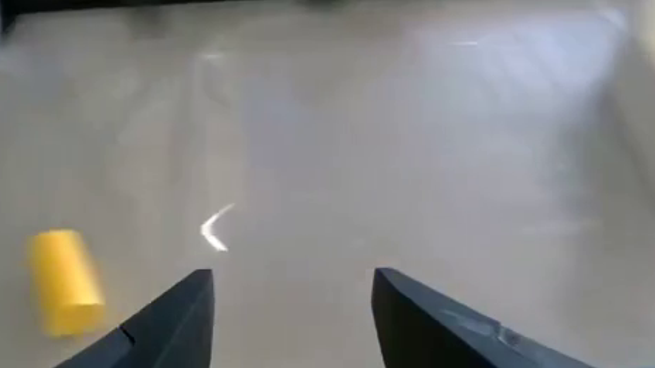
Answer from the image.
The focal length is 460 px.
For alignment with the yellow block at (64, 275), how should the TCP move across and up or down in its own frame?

left 12.7 centimeters, down 7.2 centimeters

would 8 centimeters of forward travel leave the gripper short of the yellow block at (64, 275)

yes

